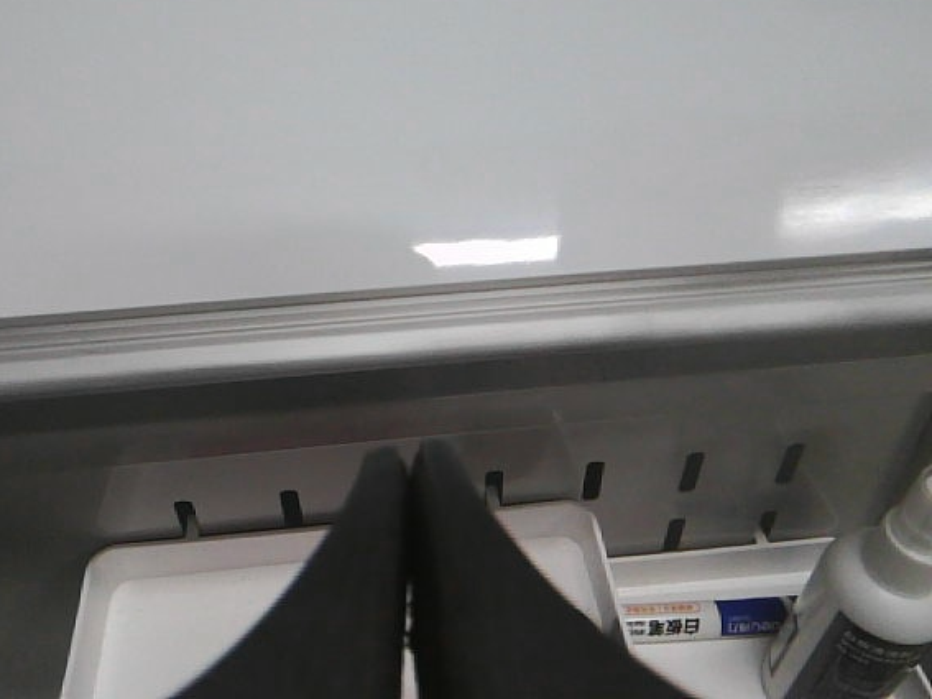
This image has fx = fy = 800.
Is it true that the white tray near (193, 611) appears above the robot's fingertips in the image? no
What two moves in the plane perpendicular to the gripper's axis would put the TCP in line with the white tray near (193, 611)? left: 0.084 metres, down: 0.157 metres
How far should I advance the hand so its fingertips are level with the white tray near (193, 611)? approx. 0.153 metres
